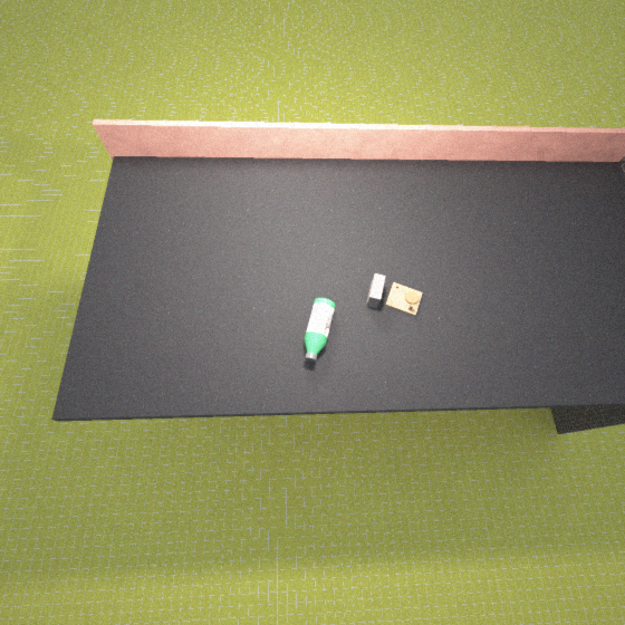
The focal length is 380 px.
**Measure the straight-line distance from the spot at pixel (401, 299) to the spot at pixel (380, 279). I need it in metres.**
about 0.09 m

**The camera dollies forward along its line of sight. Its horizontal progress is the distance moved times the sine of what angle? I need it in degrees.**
about 24 degrees

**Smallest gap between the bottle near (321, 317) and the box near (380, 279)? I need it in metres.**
about 0.09 m

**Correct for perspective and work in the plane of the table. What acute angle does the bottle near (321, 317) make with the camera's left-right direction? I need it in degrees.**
about 76 degrees

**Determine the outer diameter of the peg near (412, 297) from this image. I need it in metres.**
about 0.04 m

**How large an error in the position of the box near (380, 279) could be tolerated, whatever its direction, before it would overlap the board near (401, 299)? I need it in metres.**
about 0.02 m

